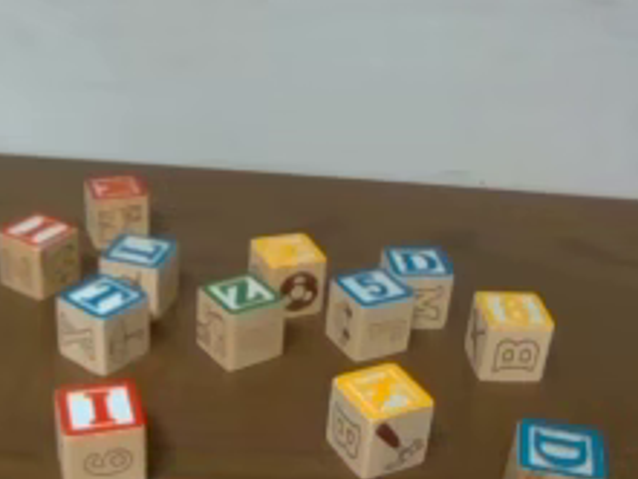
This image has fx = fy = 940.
the spot at (272, 4) farther than the spot at (267, 261) by (centimeters) ... 12.7
Euclidean distance the spot at (622, 134) to the spot at (425, 238) (centimeters) ... 15.7
the spot at (425, 238) camera distance (centimeters) ... 56.1
3D dist the spot at (596, 200) to the spot at (420, 108) (centimeters) ... 13.3
the spot at (267, 232) to the spot at (267, 261) straight line (centimeters) ... 9.8
nearest to cam (the spot at (596, 200)|the spot at (267, 232)) ... spot at (267, 232)
